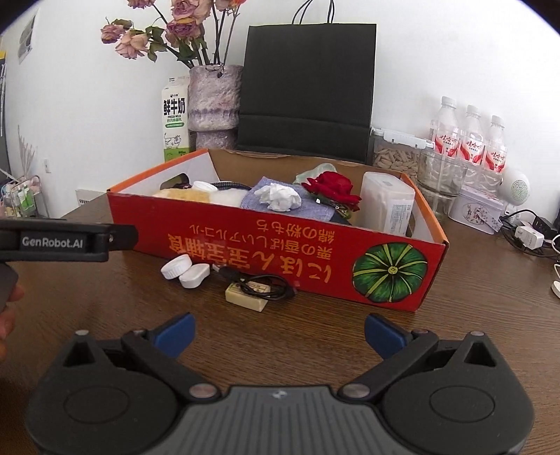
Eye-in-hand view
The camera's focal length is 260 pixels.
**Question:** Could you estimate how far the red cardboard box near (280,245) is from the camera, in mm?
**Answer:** I'd estimate 203 mm.

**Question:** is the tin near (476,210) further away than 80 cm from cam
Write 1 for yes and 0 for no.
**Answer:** 0

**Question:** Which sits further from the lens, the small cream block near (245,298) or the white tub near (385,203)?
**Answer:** It would be the white tub.

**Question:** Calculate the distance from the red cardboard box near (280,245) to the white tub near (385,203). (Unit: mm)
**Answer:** approx 111 mm

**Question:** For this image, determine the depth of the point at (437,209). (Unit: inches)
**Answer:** The camera is 14.4 in from the point at (437,209).

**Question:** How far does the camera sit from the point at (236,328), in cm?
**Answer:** Looks like 18.6 cm.

